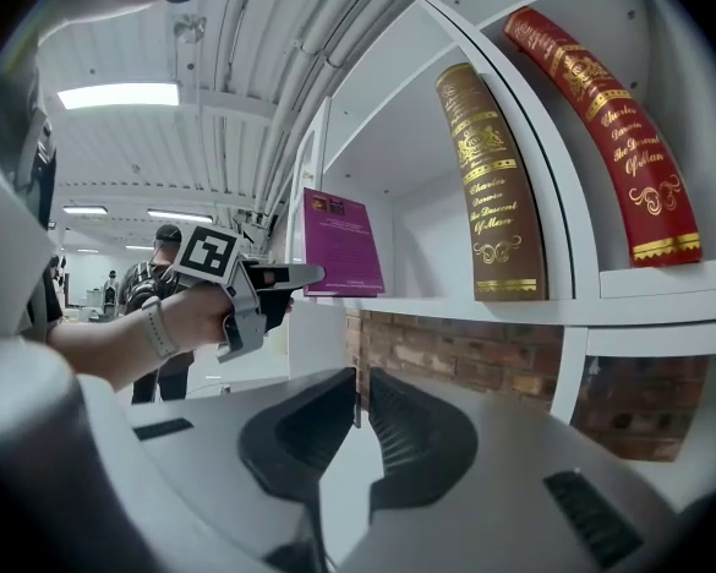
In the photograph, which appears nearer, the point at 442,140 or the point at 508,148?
the point at 508,148

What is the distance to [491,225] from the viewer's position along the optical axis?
9.9 centimetres

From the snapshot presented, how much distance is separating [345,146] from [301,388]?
1.368 ft

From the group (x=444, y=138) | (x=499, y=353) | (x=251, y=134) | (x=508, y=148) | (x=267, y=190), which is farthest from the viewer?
(x=267, y=190)

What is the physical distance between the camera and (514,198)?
3.43 inches

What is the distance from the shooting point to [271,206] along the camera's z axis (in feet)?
7.567

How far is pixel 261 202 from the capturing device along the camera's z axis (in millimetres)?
2270

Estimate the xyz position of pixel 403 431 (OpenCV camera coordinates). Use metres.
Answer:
(0.022, 0.071, 0.076)

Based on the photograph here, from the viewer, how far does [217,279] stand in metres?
0.174

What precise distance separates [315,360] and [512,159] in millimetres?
744

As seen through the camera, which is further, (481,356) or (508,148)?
(481,356)

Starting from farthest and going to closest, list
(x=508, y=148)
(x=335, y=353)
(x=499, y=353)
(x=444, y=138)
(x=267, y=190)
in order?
(x=267, y=190) > (x=335, y=353) > (x=499, y=353) > (x=444, y=138) > (x=508, y=148)

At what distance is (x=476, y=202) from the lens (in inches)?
4.20

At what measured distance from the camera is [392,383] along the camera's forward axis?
86mm

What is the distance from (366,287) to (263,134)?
2113 millimetres

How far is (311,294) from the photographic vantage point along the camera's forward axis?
30.0 cm

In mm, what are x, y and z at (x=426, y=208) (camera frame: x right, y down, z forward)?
(179, -203, 447)

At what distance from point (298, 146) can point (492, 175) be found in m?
1.737

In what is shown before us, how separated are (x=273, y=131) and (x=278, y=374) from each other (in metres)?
1.774

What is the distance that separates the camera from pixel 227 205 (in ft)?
8.154

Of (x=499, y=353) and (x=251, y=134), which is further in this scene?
(x=251, y=134)

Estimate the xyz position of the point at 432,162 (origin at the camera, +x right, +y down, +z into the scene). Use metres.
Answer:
(0.168, -0.280, 0.354)

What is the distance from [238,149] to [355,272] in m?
2.372
